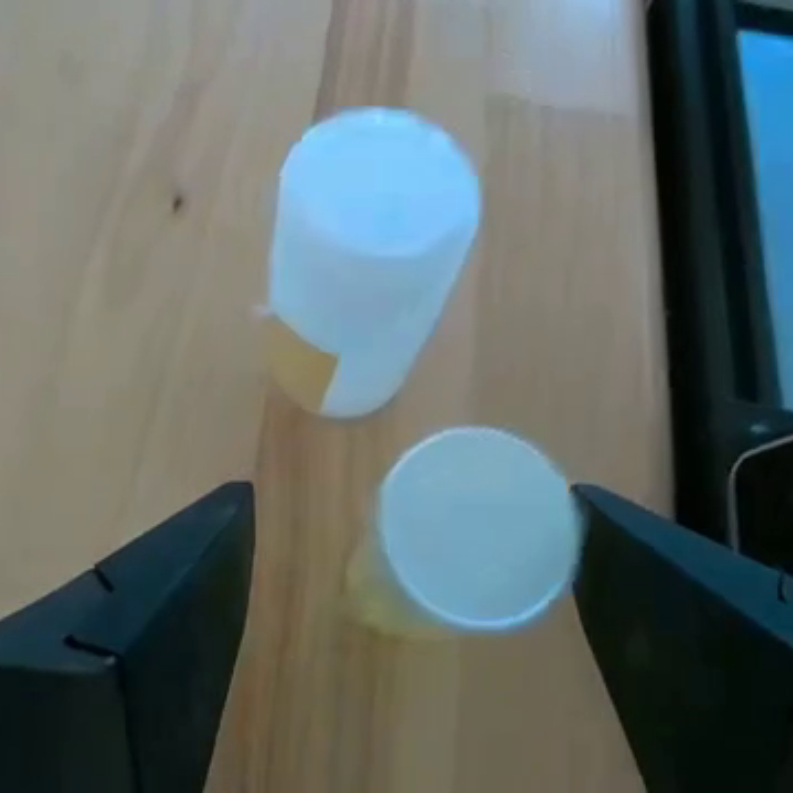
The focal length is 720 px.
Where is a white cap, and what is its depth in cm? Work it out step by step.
Location: (476, 514)
Endpoints: (404, 454), (552, 602)
Span in pixels = sqrt((552 - 404)**2 + (602 - 454)**2) = 209 px
Physical span ~ 2.6 cm
Distance from the camera = focal length * physical span / span in pixels = 720 * 2.6 / 209 = 9.0 cm
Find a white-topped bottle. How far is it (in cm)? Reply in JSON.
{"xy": [377, 179], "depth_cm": 11.1}
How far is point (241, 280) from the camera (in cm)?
17.2
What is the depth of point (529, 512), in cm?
9.3
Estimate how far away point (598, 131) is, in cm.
20.6
